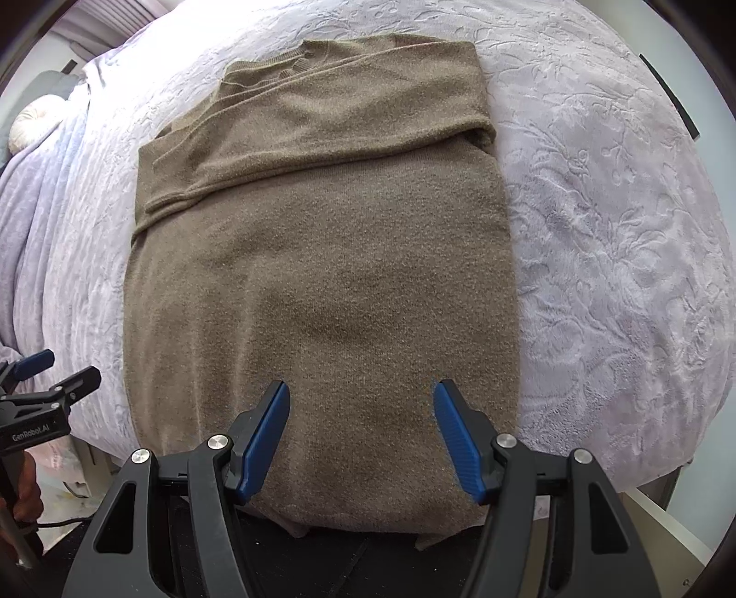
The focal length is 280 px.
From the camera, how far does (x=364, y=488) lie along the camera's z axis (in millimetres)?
174

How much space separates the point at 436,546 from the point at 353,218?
258mm

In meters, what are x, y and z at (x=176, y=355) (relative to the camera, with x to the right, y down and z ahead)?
(-0.167, 0.037, 0.214)

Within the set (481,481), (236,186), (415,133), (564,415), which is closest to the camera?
(481,481)

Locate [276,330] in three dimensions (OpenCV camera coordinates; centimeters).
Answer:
(-6.0, 1.1, 19.3)

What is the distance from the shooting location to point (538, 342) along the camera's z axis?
158 mm

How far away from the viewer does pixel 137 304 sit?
0.798ft

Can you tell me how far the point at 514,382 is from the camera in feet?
0.511

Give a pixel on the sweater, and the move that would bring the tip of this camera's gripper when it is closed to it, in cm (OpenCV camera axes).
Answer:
(323, 277), offset (-2.8, -6.2, 5.8)

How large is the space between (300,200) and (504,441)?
0.199 m

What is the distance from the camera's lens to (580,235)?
153 millimetres

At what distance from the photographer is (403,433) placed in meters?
0.171

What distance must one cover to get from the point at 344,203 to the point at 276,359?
0.392 feet

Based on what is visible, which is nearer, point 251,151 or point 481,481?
point 481,481

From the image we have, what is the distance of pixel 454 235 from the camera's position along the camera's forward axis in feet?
0.566

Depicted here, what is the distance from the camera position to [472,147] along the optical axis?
172 mm

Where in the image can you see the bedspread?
(620,277)

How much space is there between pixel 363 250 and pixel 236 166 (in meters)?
0.146

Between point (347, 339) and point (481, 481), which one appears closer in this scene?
point (481, 481)
